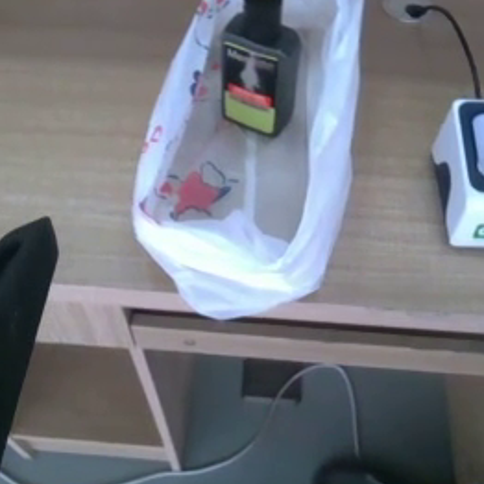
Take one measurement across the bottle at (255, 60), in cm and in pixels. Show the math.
True size ~ 6.4 cm
Opposite edges: (222, 60), (298, 60)
Apparent size = 298 - 222 = 76 px
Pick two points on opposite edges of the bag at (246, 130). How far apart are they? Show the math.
True size ~ 15.1 cm
Opposite edges: (150, 123), (349, 139)
Apparent size = sqrt((349 - 150)**2 + (139 - 123)**2) = 200 px
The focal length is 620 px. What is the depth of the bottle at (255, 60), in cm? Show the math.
Depth = focal length * true size / apparent size = 620 * 6.4 / 76 = 52.2 cm
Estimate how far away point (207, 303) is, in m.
0.441
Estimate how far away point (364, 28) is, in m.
0.668
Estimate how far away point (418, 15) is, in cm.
67.5
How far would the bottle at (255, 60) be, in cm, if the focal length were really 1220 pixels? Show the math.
Depth = focal length * true size / apparent size = 1220 * 6.4 / 76 = 102.7 cm
